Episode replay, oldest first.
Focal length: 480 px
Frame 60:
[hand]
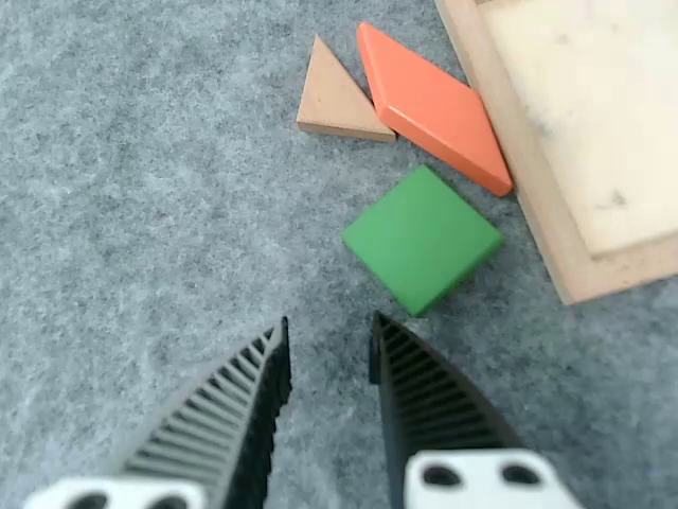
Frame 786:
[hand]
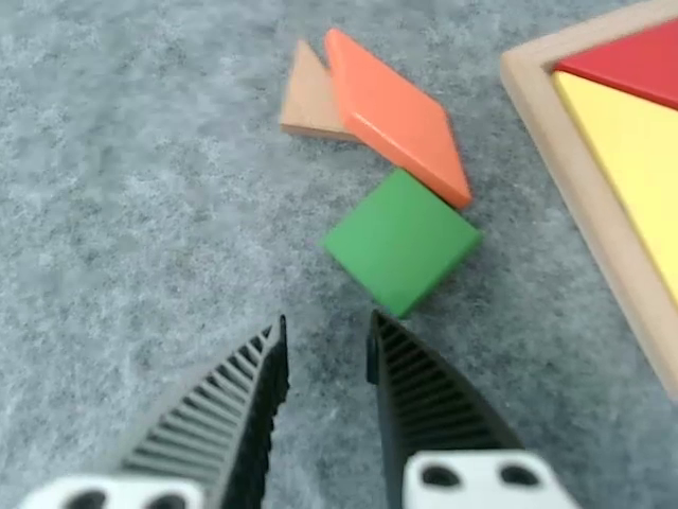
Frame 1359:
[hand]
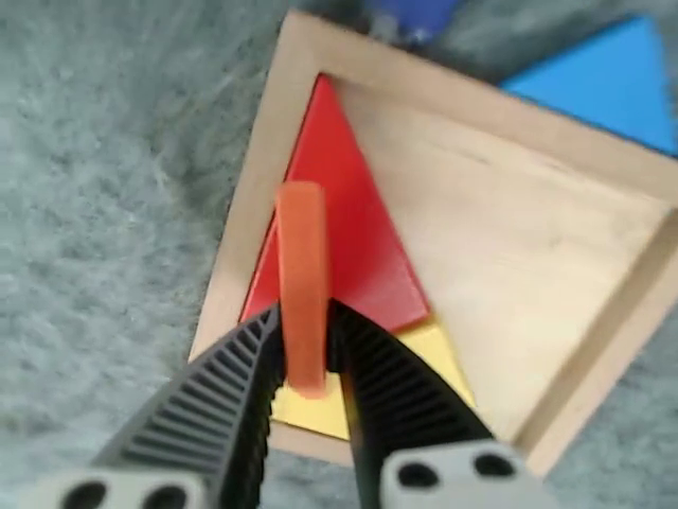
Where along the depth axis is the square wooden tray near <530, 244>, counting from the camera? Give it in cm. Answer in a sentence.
The z-distance from the camera to the square wooden tray near <530, 244> is 11 centimetres.
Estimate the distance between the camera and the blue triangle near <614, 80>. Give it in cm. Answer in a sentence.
The distance from the camera to the blue triangle near <614, 80> is 10 centimetres.
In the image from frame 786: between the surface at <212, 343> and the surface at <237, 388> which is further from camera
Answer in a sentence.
Looking at the surface at <212, 343> and the surface at <237, 388>, the one further back is the surface at <212, 343>.
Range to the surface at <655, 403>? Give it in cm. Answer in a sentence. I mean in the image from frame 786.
The surface at <655, 403> has a depth from the camera of 13 centimetres.
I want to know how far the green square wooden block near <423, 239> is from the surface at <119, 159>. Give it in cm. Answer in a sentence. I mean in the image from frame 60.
The distance from the green square wooden block near <423, 239> to the surface at <119, 159> is 11 centimetres.
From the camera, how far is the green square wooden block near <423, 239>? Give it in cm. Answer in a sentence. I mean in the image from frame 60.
The green square wooden block near <423, 239> is at a depth of 14 centimetres.
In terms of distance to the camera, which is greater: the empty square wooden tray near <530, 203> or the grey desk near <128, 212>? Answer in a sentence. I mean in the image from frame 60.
In terms of distance to the camera, between the empty square wooden tray near <530, 203> and the grey desk near <128, 212> the larger belongs to the grey desk.
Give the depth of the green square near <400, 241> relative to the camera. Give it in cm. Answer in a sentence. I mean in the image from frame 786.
The distance from the camera to the green square near <400, 241> is 14 centimetres.
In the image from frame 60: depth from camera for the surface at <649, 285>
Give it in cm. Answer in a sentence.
The distance between the lens and the surface at <649, 285> is 14 centimetres.
